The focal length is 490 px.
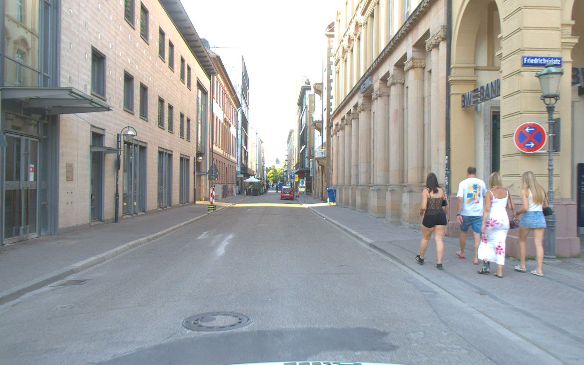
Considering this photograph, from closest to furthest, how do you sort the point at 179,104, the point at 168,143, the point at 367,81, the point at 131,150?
the point at 131,150 < the point at 367,81 < the point at 168,143 < the point at 179,104

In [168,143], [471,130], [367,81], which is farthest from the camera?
[168,143]

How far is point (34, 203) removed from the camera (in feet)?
44.9

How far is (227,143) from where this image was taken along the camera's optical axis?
209 feet

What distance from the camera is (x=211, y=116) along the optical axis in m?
47.6

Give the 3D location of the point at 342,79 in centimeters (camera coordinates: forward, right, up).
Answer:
(3813, 350, 743)

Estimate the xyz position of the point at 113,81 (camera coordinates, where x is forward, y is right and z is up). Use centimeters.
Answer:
(1902, -711, 364)

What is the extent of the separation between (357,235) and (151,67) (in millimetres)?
14971

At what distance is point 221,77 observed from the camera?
55.0 m

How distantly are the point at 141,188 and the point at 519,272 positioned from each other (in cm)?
1964

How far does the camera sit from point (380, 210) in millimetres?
23400

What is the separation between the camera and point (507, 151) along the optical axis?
35.3 feet

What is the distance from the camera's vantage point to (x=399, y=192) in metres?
20.6

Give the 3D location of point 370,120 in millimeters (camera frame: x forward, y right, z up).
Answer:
(28105, 4209, 3191)

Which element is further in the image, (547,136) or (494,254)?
(547,136)

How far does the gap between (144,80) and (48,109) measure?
33.1 ft

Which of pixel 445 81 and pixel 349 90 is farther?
pixel 349 90

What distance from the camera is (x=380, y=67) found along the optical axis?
23624mm

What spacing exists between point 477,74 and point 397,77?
23.5ft

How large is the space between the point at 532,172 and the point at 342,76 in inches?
1201

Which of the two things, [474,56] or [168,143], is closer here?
[474,56]

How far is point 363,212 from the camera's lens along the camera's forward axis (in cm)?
2597

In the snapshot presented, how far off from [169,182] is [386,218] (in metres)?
14.7
